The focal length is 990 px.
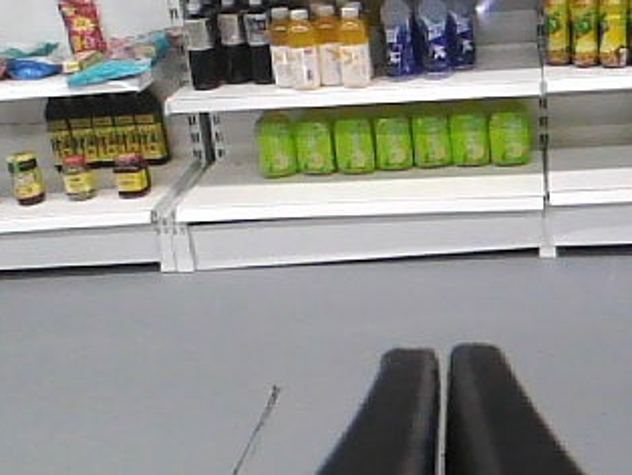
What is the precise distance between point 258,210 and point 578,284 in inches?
29.69

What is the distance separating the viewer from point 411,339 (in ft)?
6.595

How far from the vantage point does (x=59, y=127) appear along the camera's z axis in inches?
102.35

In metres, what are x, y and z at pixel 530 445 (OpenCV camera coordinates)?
(0.020, 0.019, 0.092)

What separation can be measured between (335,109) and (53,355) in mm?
835

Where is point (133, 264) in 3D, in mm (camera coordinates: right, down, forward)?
(-436, 63, 2496)

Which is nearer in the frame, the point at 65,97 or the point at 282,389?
the point at 282,389

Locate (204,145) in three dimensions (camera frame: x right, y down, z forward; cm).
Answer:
(-29.6, -24.5, 269.3)

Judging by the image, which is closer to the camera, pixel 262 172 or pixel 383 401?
pixel 383 401

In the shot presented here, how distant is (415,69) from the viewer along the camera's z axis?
2289 mm

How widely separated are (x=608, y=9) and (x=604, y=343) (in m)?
0.753

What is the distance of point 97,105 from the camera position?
2597mm

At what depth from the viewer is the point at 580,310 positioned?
2.017 metres

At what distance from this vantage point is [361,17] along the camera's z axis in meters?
2.224

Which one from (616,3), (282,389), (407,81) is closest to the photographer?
(282,389)

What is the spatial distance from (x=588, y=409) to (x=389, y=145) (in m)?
0.916

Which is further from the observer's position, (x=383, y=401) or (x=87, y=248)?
(x=87, y=248)

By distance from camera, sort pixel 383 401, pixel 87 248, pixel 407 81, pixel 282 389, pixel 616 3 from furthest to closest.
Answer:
pixel 87 248 → pixel 407 81 → pixel 616 3 → pixel 282 389 → pixel 383 401

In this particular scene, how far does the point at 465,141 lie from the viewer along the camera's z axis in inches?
93.11

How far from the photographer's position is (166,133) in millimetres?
2681

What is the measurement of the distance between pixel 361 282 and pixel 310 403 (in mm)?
474

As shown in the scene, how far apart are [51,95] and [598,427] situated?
1.437 m

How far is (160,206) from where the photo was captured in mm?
2438
